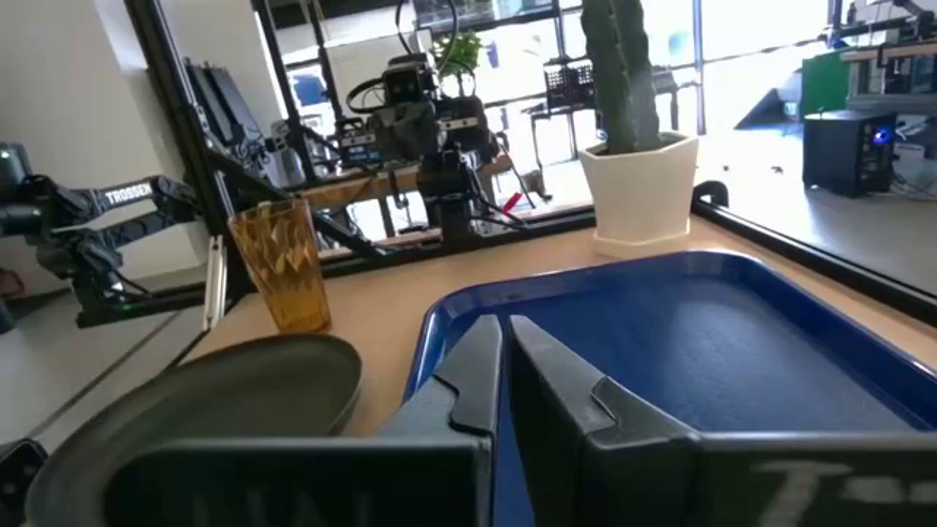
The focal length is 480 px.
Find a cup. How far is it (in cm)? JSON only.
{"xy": [271, 229], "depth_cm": 54.1}
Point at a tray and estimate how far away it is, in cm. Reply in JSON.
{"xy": [691, 322], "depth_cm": 43.1}
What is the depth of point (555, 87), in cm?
461.3
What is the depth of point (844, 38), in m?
3.894
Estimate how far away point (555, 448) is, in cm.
7.1
